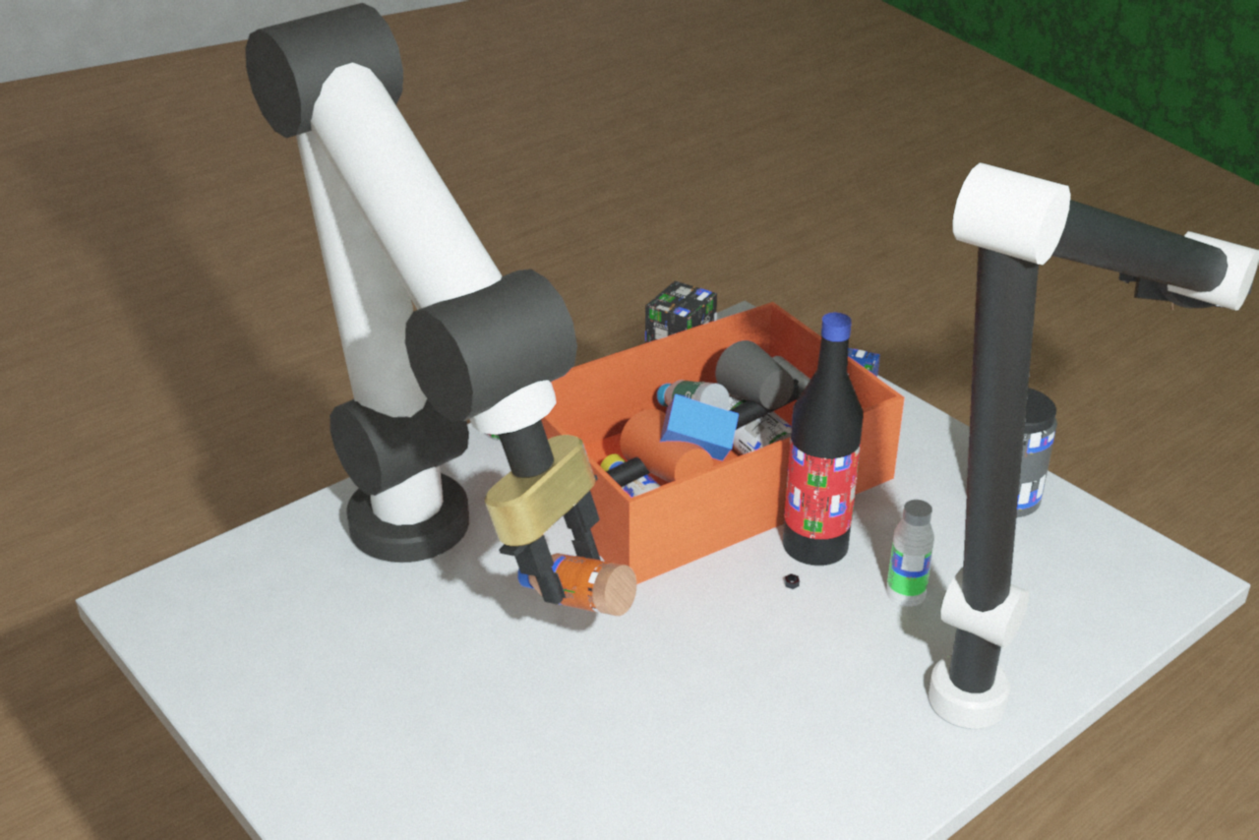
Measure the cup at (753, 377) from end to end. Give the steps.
Actual size ≈ 9.7 cm
Edges: (724, 352), (783, 404)
Size in pixels = sqrt((783 - 724)^2 + (404 - 352)^2) = 79 px
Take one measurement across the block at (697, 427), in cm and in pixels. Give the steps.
Actual size ≈ 8.1 cm
Edges: (665, 417), (733, 438)
Size in pixels = sqrt((733 - 665)^2 + (438 - 417)^2) = 71 px
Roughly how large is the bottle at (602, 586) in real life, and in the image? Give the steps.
Actual size ≈ 7.4 cm
Edges: (560, 578), (635, 593)
Size in pixels = sqrt((635 - 560)^2 + (593 - 578)^2) = 76 px
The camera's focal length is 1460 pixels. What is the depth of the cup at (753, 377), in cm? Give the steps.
Distance from the camera = focal length * actual size / size in pixels = 1460 * 9.7 / 79 = 179.3 cm
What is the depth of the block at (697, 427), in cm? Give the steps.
Distance from the camera = focal length * actual size / size in pixels = 1460 * 8.1 / 71 = 166.6 cm
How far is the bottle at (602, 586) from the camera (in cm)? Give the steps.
Distance from the camera = focal length * actual size / size in pixels = 1460 * 7.4 / 76 = 142.2 cm
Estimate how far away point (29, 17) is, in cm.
443.7
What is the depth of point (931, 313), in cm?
336.7
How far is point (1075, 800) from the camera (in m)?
2.200
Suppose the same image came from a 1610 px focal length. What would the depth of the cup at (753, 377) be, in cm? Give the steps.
Distance from the camera = focal length * actual size / size in pixels = 1610 * 9.7 / 79 = 197.7 cm
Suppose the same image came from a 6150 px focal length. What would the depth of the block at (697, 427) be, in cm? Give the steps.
Distance from the camera = focal length * actual size / size in pixels = 6150 * 8.1 / 71 = 701.6 cm
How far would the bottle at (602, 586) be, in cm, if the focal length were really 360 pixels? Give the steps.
Distance from the camera = focal length * actual size / size in pixels = 360 * 7.4 / 76 = 35.1 cm
